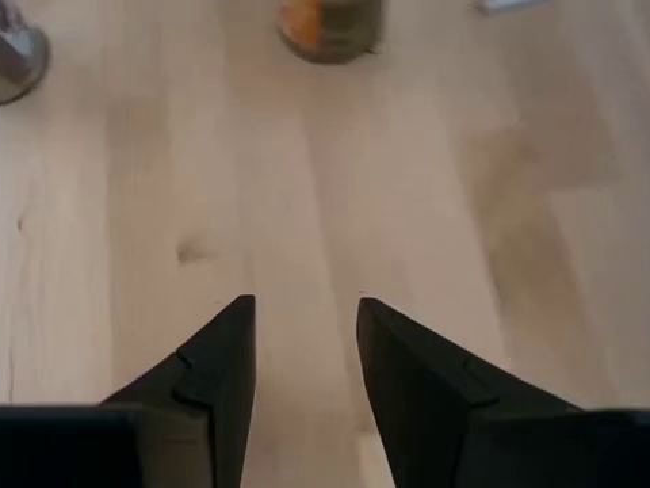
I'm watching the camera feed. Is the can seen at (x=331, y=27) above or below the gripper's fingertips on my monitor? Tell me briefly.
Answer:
The can seen at (x=331, y=27) appears above the gripper's fingertips in the photo.
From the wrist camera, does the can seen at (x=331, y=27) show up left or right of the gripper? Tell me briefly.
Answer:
Easy: right.
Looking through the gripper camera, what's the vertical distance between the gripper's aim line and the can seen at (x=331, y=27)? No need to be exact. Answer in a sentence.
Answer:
That's 85 millimetres up, gripper frame.
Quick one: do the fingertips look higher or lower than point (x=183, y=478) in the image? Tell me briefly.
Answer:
In the image, the fingertips appear higher than point (x=183, y=478).
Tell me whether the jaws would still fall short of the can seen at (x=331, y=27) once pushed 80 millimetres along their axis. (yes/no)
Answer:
Yes
